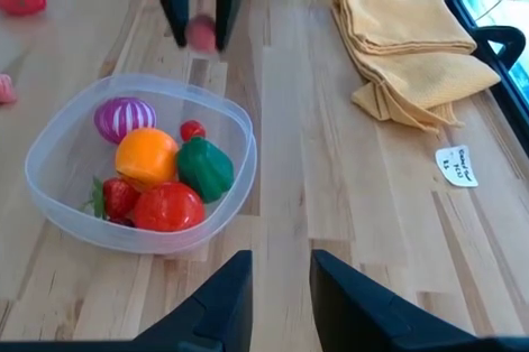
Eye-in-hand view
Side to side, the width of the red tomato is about 4 cm.
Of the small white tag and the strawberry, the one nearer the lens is the strawberry.
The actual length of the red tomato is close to 6 cm.
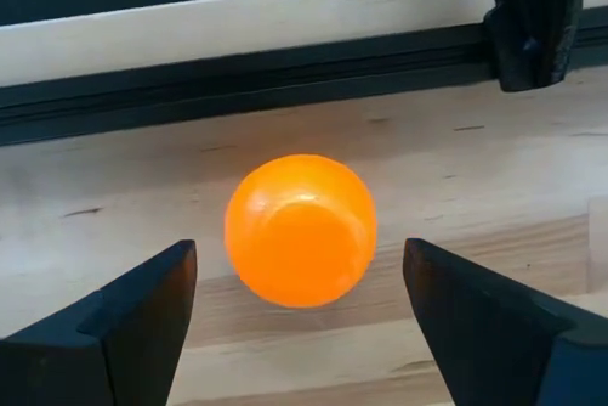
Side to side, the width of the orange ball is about 5 cm.
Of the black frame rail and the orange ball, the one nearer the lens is the orange ball.
